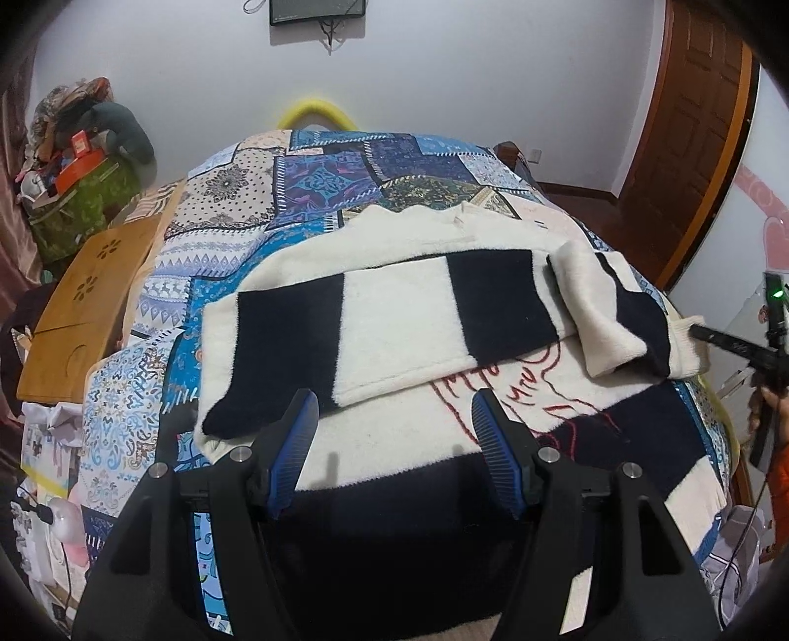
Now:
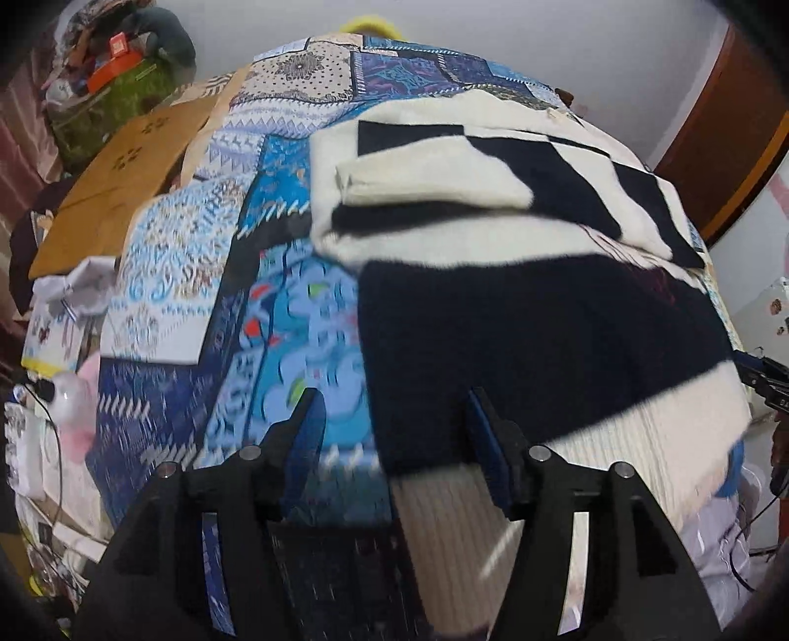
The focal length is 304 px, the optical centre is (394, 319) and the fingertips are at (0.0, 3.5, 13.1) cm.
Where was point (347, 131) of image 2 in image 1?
[230, 309]
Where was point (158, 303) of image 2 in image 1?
[114, 471]
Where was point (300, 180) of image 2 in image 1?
[198, 364]
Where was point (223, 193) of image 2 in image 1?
[147, 365]
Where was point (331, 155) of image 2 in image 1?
[216, 339]
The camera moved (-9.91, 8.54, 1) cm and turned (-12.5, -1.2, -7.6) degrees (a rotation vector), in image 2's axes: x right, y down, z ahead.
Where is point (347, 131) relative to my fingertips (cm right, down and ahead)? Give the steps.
In image 1: (230, 309)
Lens distortion: too large to triangulate
Depth by eye ≈ 23.4 cm
Right of the camera ≈ -4.2 cm
Down from the camera ≈ -16.9 cm
From the fingertips = (right, down, depth) - fingertips = (-4.2, -16.9, 23.4) - (0.0, 3.5, 13.1) = (-4.2, -20.4, 10.3) cm
Is that point where the fingertips would close? no
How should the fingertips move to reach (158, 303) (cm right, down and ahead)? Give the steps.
In image 1: (114, 471)
Lens distortion: too large to triangulate
Depth by eye ≈ 19.2 cm
Right of the camera ≈ -19.3 cm
Down from the camera ≈ -1.2 cm
From the fingertips = (right, down, depth) - fingertips = (-19.3, -1.2, 19.2) - (0.0, 3.5, 13.1) = (-19.3, -4.7, 6.1) cm
Is that point where the fingertips would close? no
